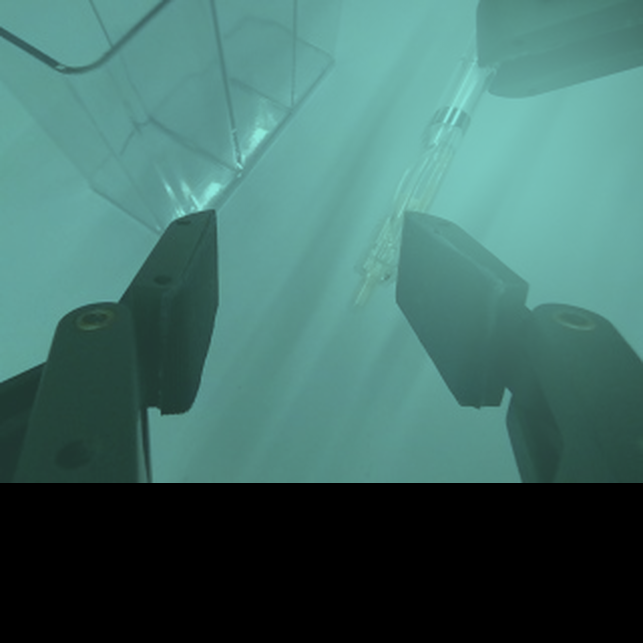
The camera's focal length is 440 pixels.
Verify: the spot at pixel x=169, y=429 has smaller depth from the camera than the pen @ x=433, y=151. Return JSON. {"answer": false}
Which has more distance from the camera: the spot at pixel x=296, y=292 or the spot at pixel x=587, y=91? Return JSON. {"answer": "spot at pixel x=587, y=91"}
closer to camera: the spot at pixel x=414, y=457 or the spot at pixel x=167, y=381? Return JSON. {"answer": "spot at pixel x=167, y=381"}
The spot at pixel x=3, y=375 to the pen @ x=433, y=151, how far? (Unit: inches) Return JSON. {"answer_in": 7.0}
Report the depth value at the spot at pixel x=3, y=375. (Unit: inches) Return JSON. {"answer_in": 6.2}
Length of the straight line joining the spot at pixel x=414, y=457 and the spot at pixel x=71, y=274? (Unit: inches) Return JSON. {"answer_in": 6.0}
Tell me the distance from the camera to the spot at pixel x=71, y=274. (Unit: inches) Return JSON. {"answer_in": 6.9}
